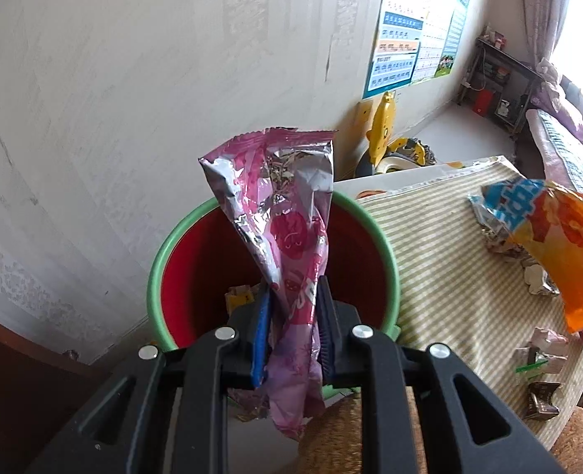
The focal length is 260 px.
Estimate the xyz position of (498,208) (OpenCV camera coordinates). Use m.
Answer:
(0.325, -0.039, 0.303)

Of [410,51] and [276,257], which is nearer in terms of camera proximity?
[276,257]

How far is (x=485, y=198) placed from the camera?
337 millimetres

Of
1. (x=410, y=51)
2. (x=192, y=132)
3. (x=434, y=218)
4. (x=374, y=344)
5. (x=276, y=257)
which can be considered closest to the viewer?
(x=374, y=344)

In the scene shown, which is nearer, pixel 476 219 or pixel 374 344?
pixel 374 344

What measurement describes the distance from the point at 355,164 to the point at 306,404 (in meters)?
0.925

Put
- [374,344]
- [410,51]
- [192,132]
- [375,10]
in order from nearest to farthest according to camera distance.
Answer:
[374,344] → [192,132] → [375,10] → [410,51]

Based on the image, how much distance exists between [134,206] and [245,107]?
0.252 metres

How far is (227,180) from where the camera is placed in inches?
3.95

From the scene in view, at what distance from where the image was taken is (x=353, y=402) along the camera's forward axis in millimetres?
177

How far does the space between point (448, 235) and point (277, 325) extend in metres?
0.305

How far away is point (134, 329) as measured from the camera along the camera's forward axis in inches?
21.08

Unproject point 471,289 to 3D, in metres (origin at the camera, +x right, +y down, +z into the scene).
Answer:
(0.223, 0.069, 0.256)

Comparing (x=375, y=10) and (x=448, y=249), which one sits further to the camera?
(x=375, y=10)

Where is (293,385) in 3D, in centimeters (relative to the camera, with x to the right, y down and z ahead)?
(0.1, 5.7, 8.6)

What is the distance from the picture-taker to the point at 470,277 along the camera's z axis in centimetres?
26.7

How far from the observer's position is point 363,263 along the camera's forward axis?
280mm

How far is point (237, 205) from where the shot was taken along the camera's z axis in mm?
103

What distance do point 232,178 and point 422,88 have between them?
4.257 ft

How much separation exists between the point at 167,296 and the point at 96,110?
24.2 cm

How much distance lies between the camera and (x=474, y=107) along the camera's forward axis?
1746mm

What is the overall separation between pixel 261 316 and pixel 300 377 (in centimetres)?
2.8

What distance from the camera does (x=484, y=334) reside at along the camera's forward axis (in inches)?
8.74
